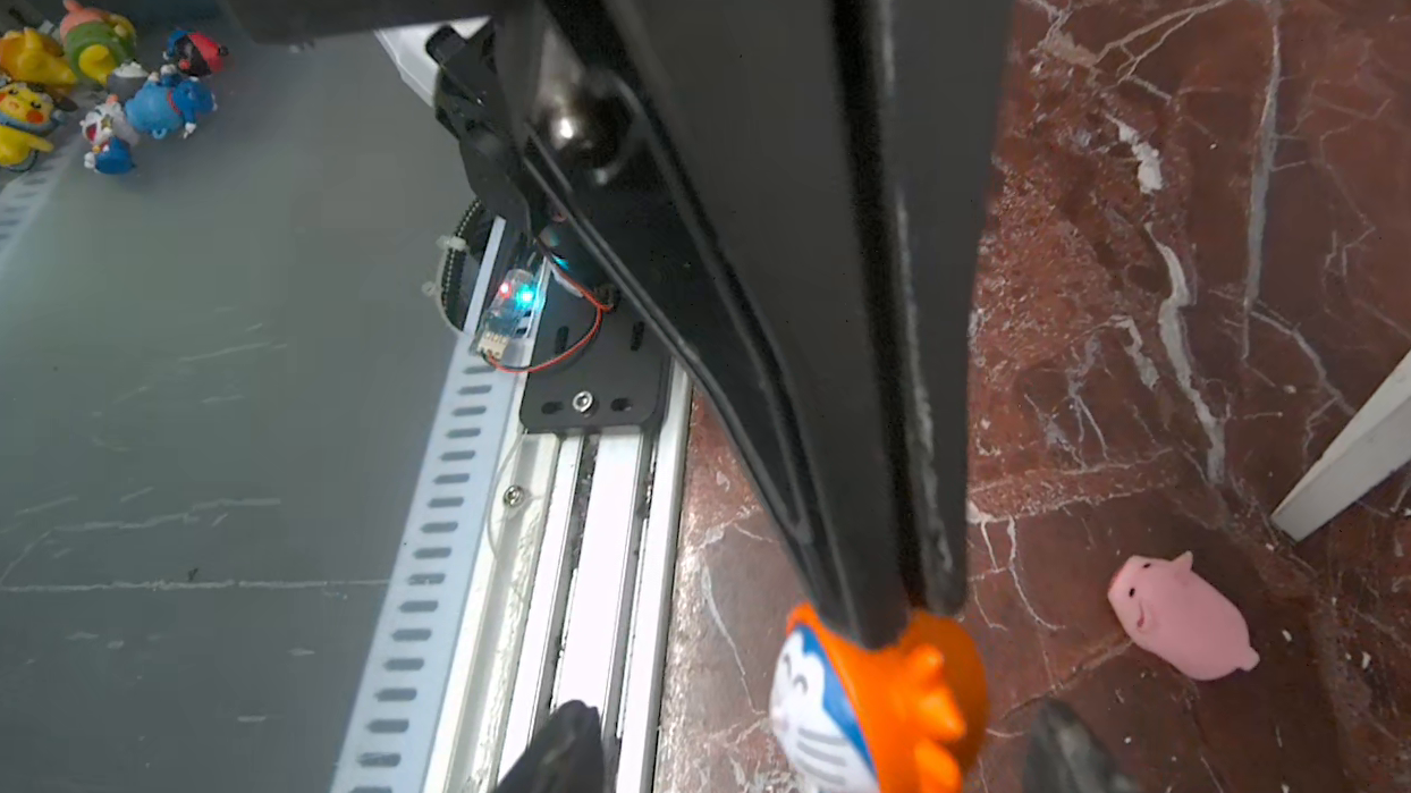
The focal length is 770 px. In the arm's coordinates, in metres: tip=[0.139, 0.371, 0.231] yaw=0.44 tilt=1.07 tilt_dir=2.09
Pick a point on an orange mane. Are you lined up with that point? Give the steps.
Orange mane: pixel (903, 744)
Where the gripper would land, going straight down: (794, 735)
Error right in the image ≈ 0.014 m
Error up in the image ≈ -0.001 m
Image right, in the arm's axes = (cos(yaw), sin(yaw)) = (cos(0.44), sin(0.44)) = (0.905, 0.426)
Image up, in the arm's axes = (-sin(yaw), cos(yaw)) = (-0.426, 0.905)
Move = error right · image right + error up · image up = 0.014 · (0.905, 0.426) + (-0.001) · (-0.426, 0.905) = (0.013, 0.005) m
New position = tip + move = (0.139, 0.371) + (0.013, 0.005) = (0.152, 0.376) m
Distance to move = √(0.013² + 0.005²) = 0.014 m
Lined up (within 0.02 m)? 0.014 < 0.02, so yes
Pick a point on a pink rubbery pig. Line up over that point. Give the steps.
Pink rubbery pig: pixel (1181, 613)
Where the gripper would land, going straight down: (794, 735)
Error right in the image ≈ 0.111 m
Error up in the image ≈ 0.056 m
Image right, in the arm's axes = (cos(yaw), sin(yaw)) = (cos(0.44), sin(0.44)) = (0.905, 0.426)
Image up, in the arm's axes = (-sin(yaw), cos(yaw)) = (-0.426, 0.905)
Move = error right · image right + error up · image up = 0.111 · (0.905, 0.426) + 0.056 · (-0.426, 0.905) = (0.077, 0.098) m
New position = tip + move = (0.139, 0.371) + (0.077, 0.098) = (0.216, 0.469) m
Distance to move = √(0.077² + 0.098²) = 0.125 m
Lined up before the move (within 0.02 m)? 0.125 ≥ 0.02, so no
